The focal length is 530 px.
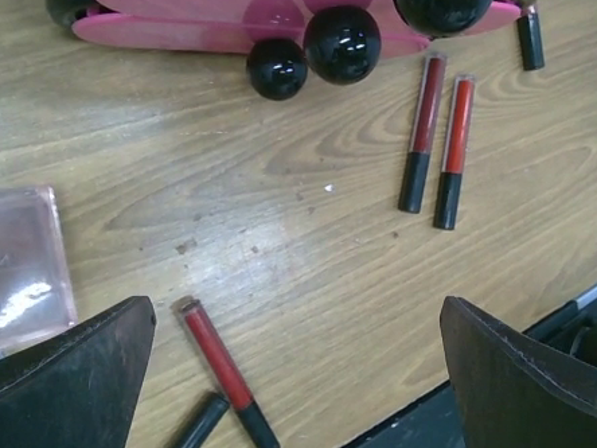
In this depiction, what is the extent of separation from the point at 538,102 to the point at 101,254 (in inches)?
13.03

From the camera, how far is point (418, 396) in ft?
1.196

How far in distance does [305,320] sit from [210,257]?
73mm

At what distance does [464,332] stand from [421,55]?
0.260 meters

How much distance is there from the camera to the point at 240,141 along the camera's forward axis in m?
0.291

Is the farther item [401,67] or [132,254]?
[401,67]

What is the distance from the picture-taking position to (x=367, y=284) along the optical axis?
0.337 meters

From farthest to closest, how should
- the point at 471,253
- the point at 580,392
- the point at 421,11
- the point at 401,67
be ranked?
the point at 471,253 > the point at 401,67 > the point at 421,11 > the point at 580,392

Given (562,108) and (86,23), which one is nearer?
(86,23)

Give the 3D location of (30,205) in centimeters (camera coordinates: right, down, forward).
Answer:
(-11.8, -0.8, 23.5)

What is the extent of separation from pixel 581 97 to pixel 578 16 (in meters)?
0.063

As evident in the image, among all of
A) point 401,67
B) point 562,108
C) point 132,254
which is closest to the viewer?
point 132,254

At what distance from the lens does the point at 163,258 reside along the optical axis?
0.906ft

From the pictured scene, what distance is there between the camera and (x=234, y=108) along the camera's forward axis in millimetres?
288

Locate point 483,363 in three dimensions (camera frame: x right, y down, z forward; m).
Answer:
(0.040, 0.031, 0.112)

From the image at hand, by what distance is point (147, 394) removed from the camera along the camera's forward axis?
0.277 m

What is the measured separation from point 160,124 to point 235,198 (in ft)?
0.180

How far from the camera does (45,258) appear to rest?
0.238 metres

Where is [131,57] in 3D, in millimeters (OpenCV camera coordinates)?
(-81, -81, 262)

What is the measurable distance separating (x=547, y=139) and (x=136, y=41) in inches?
12.45

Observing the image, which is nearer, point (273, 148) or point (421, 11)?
point (421, 11)

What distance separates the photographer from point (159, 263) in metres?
0.275

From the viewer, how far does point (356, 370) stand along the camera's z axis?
338mm
